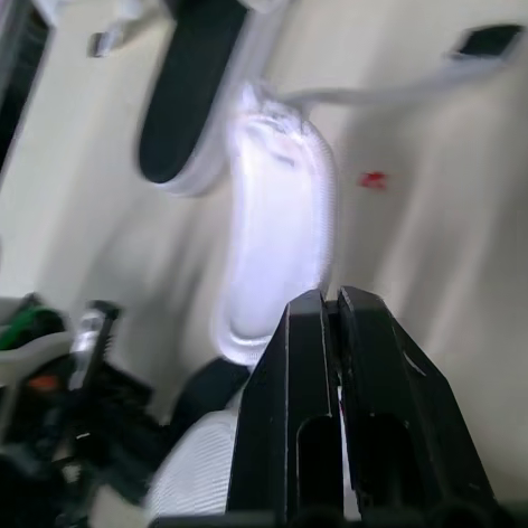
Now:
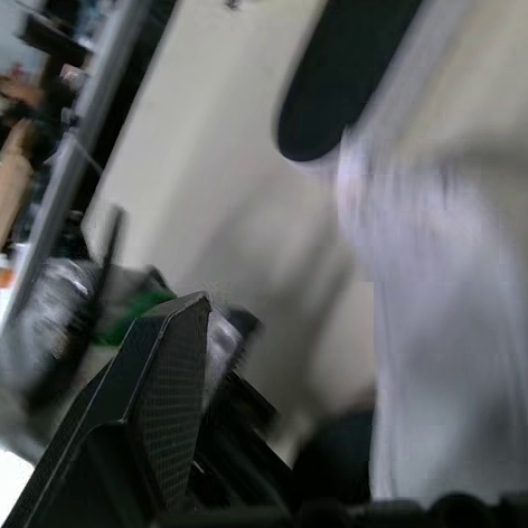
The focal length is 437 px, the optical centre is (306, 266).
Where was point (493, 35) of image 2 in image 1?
[286, 72]
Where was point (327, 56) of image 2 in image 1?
[169, 94]
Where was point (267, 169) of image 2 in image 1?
[134, 194]
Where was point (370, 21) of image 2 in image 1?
[198, 65]
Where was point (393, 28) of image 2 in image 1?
[214, 70]
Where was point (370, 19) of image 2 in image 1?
[198, 64]
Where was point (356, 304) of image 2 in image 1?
[210, 292]
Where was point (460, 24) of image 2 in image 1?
[265, 64]
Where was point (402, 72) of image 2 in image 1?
[225, 103]
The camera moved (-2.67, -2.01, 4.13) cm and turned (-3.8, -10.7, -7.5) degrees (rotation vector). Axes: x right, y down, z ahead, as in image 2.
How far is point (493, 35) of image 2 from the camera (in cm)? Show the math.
Same point in image 1: (286, 72)
Lens distortion: small
With the camera's turn undone = (286, 72) rotated by (3.8, 10.7, 7.5) degrees = (397, 37)
Disparity in x = 397 - 493 = -96 px
Pixels from centre = 397 - 306 = 91 px
Depth = (focal length * move right - pixels from centre * move ahead) / disparity = (437 * (-2.67) - 91 * 4.13) / (-96) = (-1166.79 - 375.83) / (-96) = -1542.62 / (-96) = 16.1 cm
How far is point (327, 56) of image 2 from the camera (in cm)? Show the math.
Same point in image 1: (169, 94)
Lens distortion: small
With the camera's turn undone = (169, 94) rotated by (3.8, 10.7, 7.5) degrees = (277, 55)
Disparity in x = 277 - 327 = -50 px
Pixels from centre = 277 - 306 = -29 px
Depth = (focal length * move right - pixels from centre * move ahead) / disparity = (437 * (-2.67) - (-29) * 4.13) / (-50) = (-1166.79 - (-119.77)) / (-50) = -1047.02 / (-50) = 20.9 cm
